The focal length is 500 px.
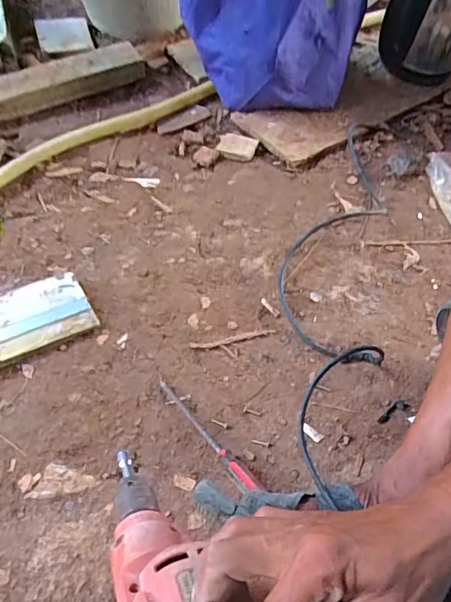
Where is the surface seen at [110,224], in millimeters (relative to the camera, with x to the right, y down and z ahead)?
(-163, -96, 811)

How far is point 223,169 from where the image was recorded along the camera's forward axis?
0.894 meters

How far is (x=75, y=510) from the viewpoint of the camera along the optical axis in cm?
52.5

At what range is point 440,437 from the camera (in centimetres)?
44.7

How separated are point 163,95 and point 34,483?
0.788 metres

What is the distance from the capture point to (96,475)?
54.9 centimetres

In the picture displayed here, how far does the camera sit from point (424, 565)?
0.212 m

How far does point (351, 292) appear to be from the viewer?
2.249ft

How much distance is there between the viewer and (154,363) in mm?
637

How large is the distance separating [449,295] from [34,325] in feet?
1.828

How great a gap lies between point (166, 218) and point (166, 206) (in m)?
0.030

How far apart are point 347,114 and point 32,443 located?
794mm

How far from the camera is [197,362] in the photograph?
2.078 feet

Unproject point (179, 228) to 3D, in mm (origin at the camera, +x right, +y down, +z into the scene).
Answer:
(-60, -91, 796)

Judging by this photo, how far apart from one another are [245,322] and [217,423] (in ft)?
0.489

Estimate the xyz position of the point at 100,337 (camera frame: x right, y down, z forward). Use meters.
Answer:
(-0.155, 0.059, 0.671)

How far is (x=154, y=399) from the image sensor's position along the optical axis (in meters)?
0.604
